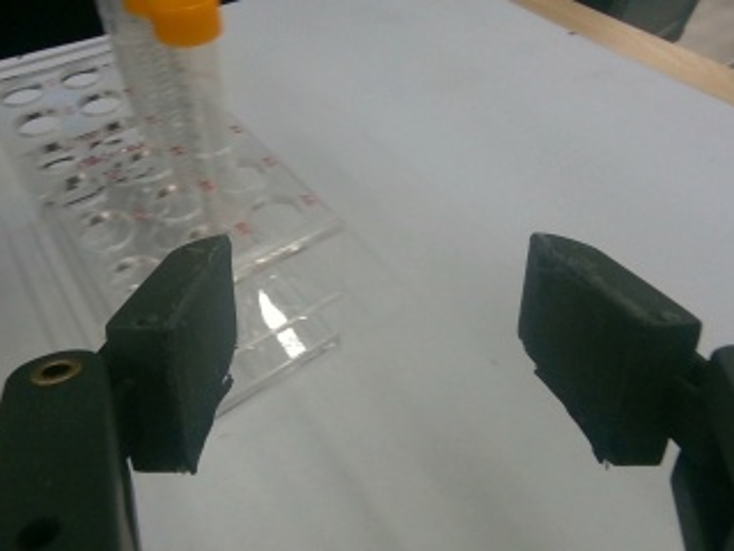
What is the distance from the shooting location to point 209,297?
0.279 ft

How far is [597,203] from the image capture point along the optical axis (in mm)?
278

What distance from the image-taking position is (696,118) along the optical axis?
13.29 inches

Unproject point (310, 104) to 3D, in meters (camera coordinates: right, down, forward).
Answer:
(-0.037, -0.111, 0.322)

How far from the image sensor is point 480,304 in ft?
0.751

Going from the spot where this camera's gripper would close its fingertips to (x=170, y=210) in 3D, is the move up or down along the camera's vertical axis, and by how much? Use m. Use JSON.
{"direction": "up", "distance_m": 0.030}

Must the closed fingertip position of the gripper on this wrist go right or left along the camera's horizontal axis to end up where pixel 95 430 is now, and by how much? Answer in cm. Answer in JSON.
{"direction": "left", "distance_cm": 3.6}

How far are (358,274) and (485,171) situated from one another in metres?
0.108

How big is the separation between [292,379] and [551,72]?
0.984 feet

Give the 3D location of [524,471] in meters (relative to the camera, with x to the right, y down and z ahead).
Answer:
(0.057, 0.071, 0.182)

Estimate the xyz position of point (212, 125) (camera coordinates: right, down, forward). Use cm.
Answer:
(-5.9, -5.7, 18.6)

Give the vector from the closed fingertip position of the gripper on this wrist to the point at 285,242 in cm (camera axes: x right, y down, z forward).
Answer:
(-2.8, -1.9, 3.8)

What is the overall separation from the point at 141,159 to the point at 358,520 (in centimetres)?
14.7

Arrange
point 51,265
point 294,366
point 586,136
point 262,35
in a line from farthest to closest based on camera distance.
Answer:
point 262,35, point 586,136, point 51,265, point 294,366

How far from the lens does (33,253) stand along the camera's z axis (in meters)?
0.232

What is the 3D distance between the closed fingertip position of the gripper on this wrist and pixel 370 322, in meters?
0.107

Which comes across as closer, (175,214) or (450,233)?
(175,214)

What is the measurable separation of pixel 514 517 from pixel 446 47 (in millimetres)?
330

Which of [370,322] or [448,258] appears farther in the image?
[448,258]

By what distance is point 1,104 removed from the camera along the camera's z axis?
7.50 inches

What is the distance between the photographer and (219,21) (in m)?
0.145

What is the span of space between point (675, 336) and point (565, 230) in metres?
0.202

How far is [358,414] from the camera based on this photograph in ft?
0.629

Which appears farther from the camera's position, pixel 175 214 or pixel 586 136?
pixel 586 136

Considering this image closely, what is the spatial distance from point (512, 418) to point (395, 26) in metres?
0.326

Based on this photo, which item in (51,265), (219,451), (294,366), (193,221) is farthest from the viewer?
(51,265)

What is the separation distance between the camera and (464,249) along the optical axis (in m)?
0.250
